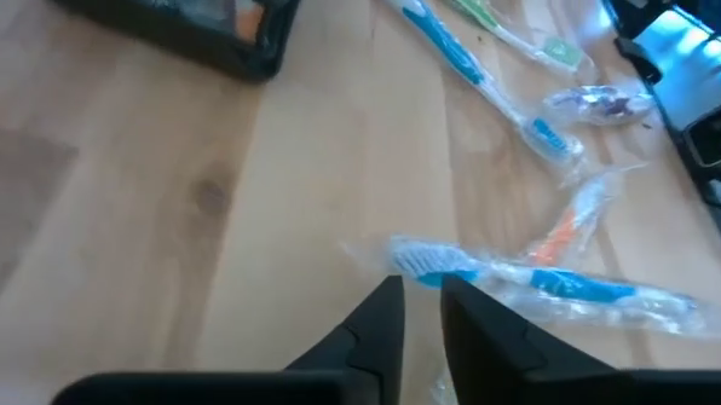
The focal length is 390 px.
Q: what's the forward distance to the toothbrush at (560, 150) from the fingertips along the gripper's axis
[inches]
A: 4.4in.
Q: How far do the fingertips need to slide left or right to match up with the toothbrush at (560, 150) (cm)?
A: 8.0cm right.
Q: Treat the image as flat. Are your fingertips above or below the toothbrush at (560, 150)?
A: Below.
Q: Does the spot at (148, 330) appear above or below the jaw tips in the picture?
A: Below.
